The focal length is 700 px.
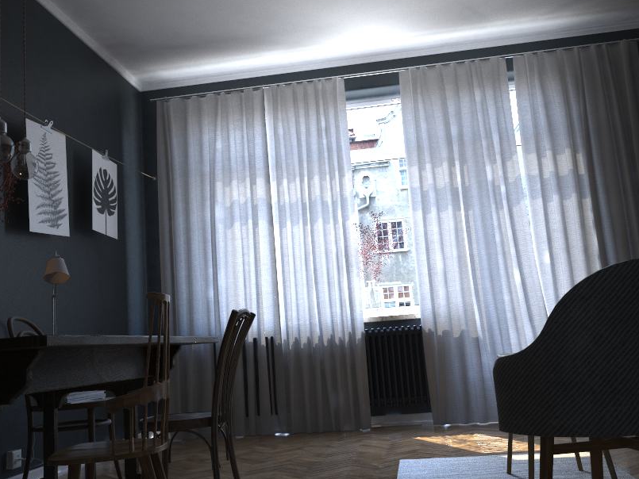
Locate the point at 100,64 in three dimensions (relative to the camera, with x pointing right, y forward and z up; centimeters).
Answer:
(-168, 535, 134)

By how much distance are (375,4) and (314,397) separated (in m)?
2.94

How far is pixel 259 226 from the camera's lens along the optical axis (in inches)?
223

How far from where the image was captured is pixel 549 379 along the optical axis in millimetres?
1933

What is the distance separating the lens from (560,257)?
5.23m

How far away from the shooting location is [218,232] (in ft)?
18.7

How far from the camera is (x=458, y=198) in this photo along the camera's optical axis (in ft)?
17.7

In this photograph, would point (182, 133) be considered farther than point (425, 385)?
Yes

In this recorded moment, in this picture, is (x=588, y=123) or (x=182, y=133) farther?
(x=182, y=133)

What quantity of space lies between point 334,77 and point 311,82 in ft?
0.66

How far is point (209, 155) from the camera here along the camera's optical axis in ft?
18.9

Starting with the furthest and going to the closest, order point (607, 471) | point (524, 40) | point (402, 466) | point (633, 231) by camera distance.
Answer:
point (524, 40)
point (633, 231)
point (402, 466)
point (607, 471)

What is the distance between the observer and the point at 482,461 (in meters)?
3.62

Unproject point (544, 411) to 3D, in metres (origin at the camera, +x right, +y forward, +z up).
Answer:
(0.62, 1.94, -0.47)

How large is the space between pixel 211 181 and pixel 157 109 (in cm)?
79

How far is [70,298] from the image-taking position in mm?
4551

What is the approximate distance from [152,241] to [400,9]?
2.74 meters

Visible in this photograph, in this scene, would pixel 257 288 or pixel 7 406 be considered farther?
pixel 257 288

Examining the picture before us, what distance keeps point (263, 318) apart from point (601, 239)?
261 cm

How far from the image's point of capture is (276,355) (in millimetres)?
5452

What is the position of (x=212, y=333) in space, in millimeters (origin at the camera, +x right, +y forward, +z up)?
(-851, 5590, -746)

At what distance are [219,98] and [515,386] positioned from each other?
14.4 ft

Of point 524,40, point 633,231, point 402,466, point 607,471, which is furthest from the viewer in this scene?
point 524,40
